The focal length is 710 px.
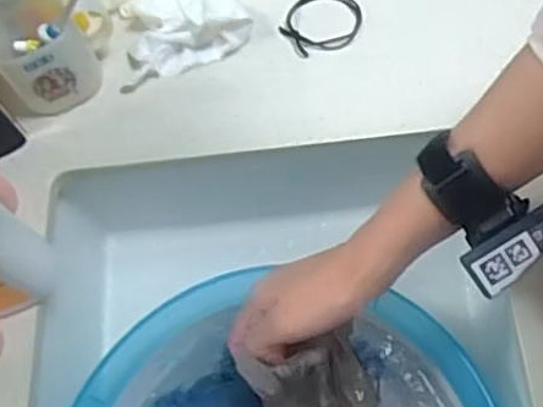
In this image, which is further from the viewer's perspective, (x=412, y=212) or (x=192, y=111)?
(x=192, y=111)

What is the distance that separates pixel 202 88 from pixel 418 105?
0.595 ft

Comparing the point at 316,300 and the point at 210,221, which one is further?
the point at 210,221

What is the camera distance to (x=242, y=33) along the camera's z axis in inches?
23.52

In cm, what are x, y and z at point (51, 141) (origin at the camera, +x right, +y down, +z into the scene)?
(-17.9, -5.2, 59.4)

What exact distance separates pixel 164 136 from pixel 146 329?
15.2 centimetres

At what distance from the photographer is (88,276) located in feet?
2.214

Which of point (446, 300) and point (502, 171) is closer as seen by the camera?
point (502, 171)

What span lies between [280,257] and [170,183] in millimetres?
126

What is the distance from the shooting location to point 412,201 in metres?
0.414

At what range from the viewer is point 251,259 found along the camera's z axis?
0.691 metres

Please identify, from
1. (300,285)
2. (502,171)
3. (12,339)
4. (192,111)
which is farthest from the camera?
(192,111)

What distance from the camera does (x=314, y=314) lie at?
430 millimetres

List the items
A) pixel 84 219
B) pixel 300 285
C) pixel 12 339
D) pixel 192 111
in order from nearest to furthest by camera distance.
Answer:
pixel 300 285 → pixel 12 339 → pixel 192 111 → pixel 84 219

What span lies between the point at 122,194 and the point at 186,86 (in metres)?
0.139

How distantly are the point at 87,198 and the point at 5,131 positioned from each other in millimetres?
114

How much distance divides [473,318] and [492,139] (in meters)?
0.254

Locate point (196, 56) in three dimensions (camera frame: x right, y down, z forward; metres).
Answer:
(-0.064, -0.126, 0.605)

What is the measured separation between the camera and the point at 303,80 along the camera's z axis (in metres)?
0.588

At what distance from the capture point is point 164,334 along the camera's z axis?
55.3cm

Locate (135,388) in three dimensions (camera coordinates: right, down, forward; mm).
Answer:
(-103, 140, 561)

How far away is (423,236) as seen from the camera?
0.415 metres

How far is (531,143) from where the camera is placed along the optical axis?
38.8 centimetres
